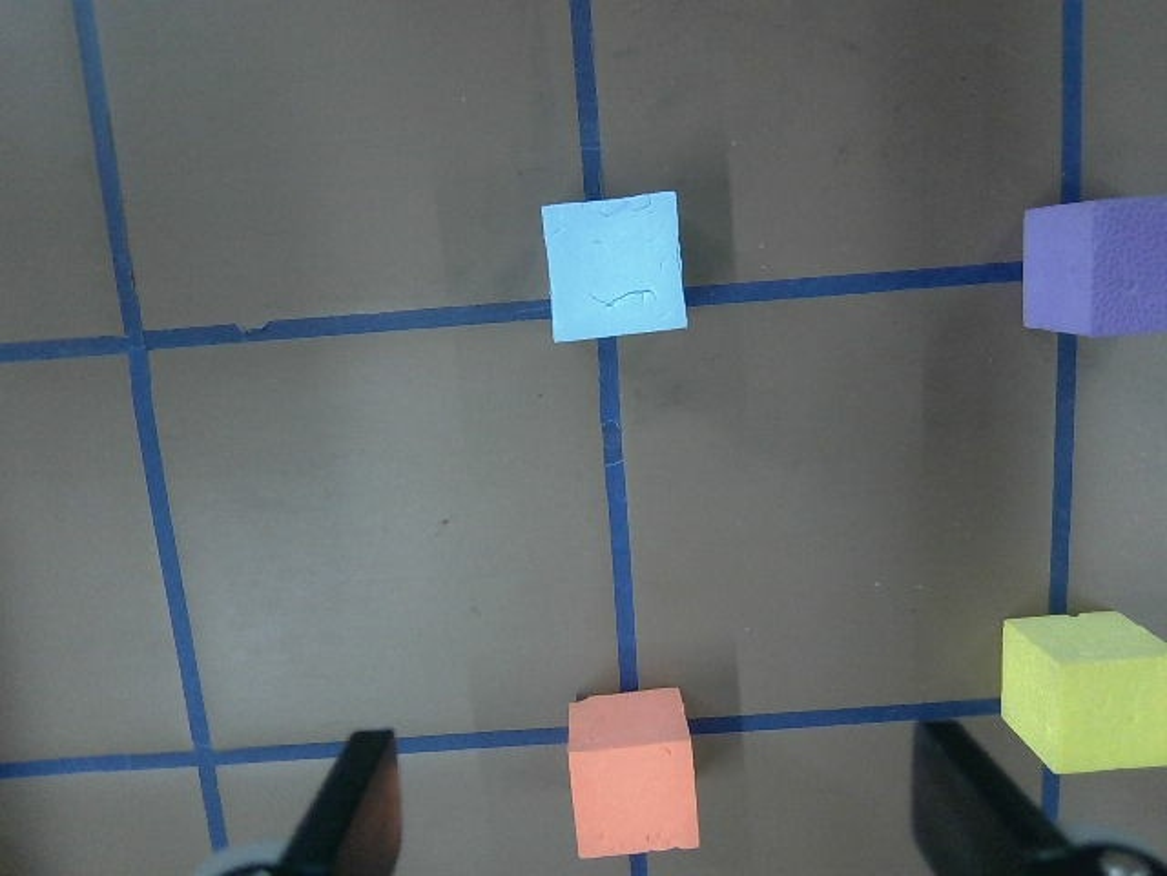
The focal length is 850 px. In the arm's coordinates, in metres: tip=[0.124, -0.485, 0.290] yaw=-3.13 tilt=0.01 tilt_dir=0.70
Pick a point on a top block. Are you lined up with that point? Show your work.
Top block: at (1096, 254)
Spot straight below the gripper: (617, 481)
Offset right in the image ≈ 0.207 m
Offset up in the image ≈ 0.108 m
Image right, in the arm's axes = (cos(yaw), sin(yaw)) = (cos(-3.13), sin(-3.13)) = (-1.000, -0.012)
Image up, in the arm's axes = (-sin(yaw), cos(yaw)) = (0.012, -1.000)
Move = offset right * image right + offset up * image up = 0.207 * (-1.000, -0.012) + 0.108 * (0.012, -1.000) = (-0.206, -0.110) m
New position = tip + move = (0.124, -0.485) + (-0.206, -0.110) = (-0.082, -0.595) m
Length of the move = sqrt((-0.206)^2 + (-0.110)^2) = 0.234 m
Lined up (within 0.02 m)? 0.234 >= 0.02, so no
